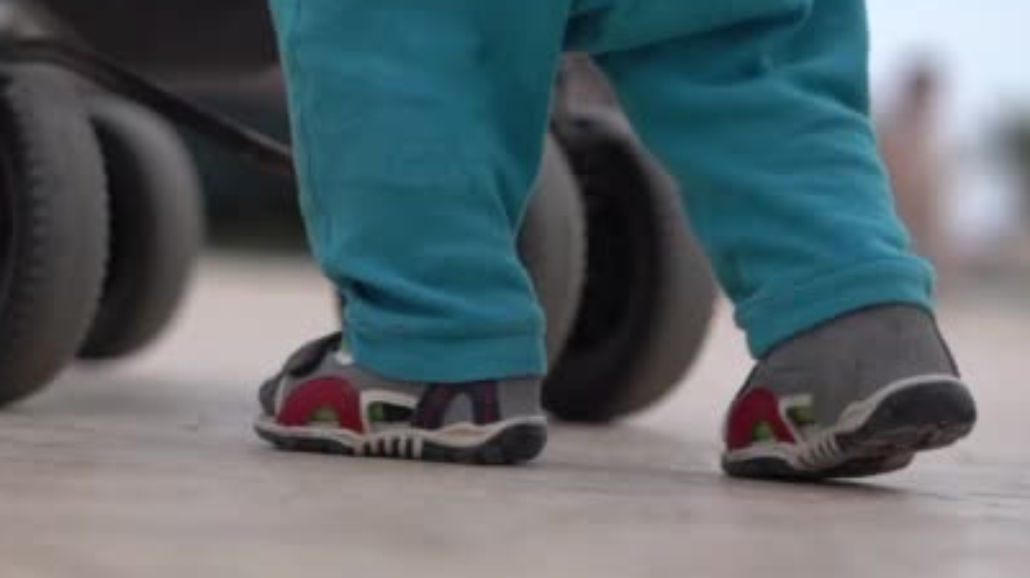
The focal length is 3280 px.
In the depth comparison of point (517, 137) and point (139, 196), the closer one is point (517, 137).
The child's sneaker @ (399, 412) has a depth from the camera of one hundred thirty-four centimetres.
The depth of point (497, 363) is one hundred thirty-three centimetres.
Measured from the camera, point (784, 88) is one hundred thirty-six centimetres away.
